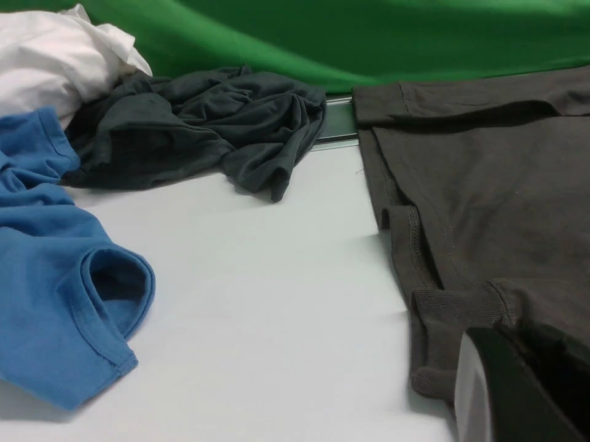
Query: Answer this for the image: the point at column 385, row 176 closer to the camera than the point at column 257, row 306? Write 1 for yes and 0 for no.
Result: 0
